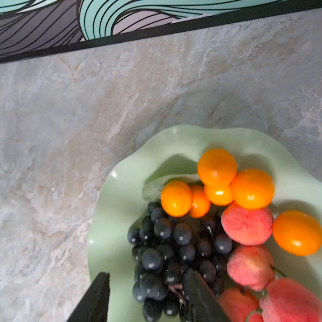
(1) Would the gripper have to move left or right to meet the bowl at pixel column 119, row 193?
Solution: left
